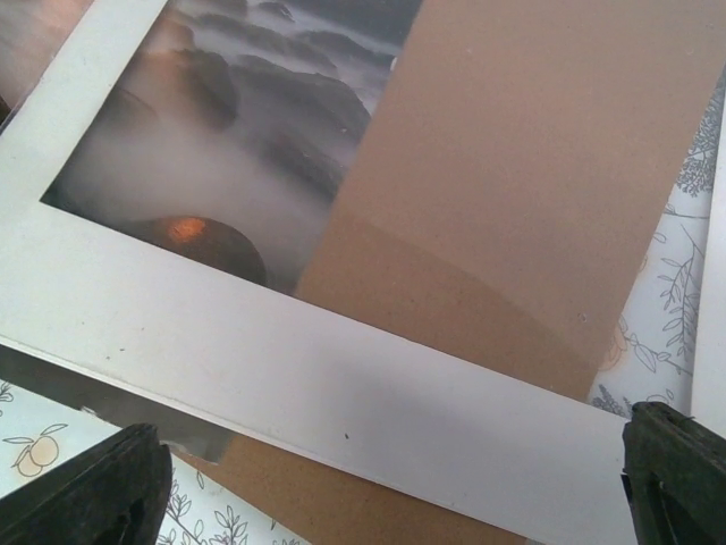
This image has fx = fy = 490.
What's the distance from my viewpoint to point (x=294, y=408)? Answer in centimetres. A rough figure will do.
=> 17 centimetres
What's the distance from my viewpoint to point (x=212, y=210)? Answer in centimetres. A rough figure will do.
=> 19 centimetres
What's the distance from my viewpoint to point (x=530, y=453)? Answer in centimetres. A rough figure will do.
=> 17 centimetres
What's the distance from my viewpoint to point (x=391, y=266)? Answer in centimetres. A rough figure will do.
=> 19 centimetres
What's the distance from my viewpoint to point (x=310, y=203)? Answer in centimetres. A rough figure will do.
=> 19 centimetres
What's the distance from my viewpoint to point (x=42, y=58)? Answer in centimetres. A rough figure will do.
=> 20 centimetres
